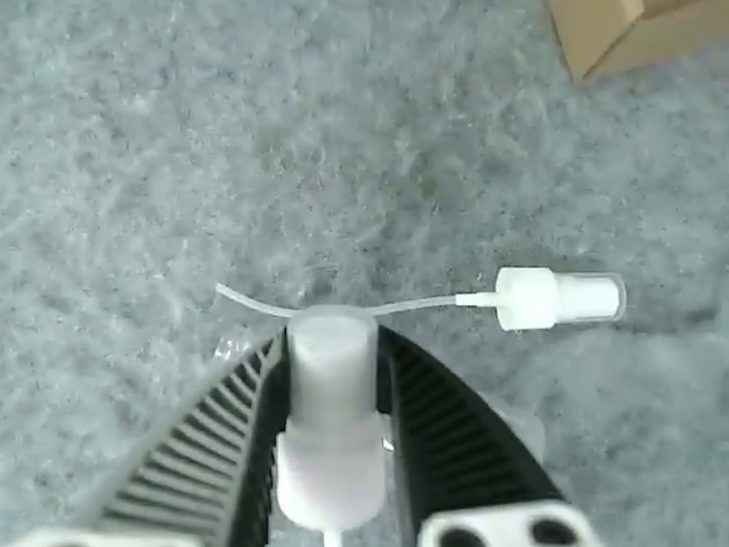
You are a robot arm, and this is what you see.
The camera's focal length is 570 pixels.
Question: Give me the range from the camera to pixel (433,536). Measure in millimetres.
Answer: 74 mm

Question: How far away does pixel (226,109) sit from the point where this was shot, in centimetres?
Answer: 21.4 cm

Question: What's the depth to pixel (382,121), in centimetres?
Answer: 21.1 cm

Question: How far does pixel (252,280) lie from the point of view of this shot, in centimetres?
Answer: 21.0 cm

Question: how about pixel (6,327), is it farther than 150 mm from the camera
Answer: Yes

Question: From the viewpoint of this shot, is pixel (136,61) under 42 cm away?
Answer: Yes

